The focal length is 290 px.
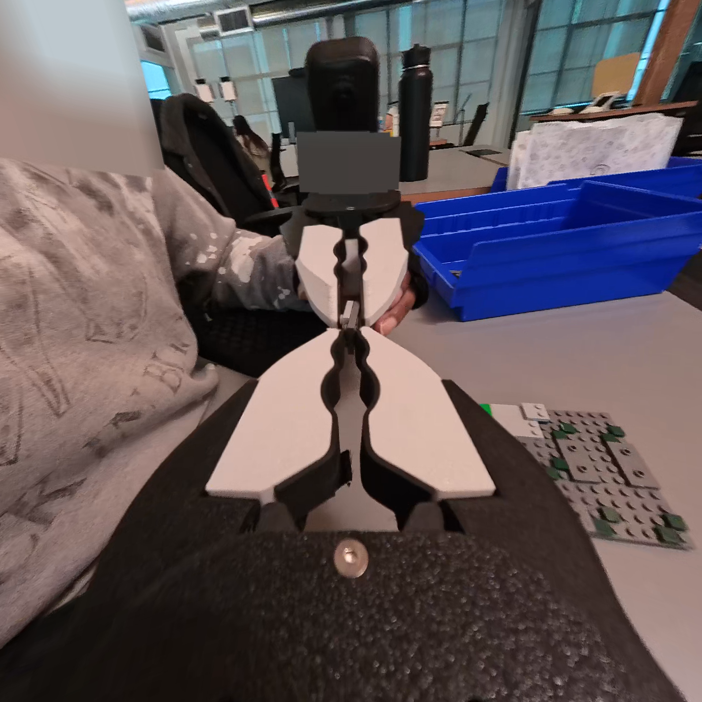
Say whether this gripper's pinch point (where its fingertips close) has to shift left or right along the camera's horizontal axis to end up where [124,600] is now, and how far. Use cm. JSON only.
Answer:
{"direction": "left", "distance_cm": 3.7}

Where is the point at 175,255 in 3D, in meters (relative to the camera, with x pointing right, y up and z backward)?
(-0.217, 0.118, -0.364)

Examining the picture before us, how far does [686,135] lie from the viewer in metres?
2.711

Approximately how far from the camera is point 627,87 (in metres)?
2.241

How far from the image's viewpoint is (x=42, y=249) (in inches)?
6.89

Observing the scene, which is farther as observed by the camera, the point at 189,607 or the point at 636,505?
the point at 636,505

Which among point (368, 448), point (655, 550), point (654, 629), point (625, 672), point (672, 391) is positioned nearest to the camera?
point (625, 672)

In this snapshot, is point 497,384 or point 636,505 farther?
point 497,384

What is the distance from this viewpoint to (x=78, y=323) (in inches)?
7.28

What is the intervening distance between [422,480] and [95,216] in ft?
0.949

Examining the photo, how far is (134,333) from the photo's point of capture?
22.3cm

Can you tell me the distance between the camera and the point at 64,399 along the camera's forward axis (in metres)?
0.171

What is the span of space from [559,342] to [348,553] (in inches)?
13.91

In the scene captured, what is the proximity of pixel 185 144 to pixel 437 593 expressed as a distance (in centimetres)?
111.2

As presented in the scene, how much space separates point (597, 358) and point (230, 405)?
1.139ft

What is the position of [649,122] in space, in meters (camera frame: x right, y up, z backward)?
(0.498, 0.381, -0.492)

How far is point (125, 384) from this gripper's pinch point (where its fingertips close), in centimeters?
17.2

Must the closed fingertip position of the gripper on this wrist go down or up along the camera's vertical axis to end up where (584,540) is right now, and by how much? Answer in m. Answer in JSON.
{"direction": "down", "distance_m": 0.044}

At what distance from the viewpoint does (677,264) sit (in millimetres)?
345

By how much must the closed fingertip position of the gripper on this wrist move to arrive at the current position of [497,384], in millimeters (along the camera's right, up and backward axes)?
(138, -40, -134)

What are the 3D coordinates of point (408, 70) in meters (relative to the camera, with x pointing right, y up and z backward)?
(0.146, 0.709, -0.743)

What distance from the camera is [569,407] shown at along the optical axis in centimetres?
24.8

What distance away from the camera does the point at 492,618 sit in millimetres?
43

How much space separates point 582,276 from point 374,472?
394 mm

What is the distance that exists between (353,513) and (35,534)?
174mm

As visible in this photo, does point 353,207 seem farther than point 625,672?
Yes

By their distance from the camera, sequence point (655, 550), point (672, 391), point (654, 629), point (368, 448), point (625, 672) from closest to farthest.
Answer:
point (625, 672)
point (368, 448)
point (654, 629)
point (655, 550)
point (672, 391)
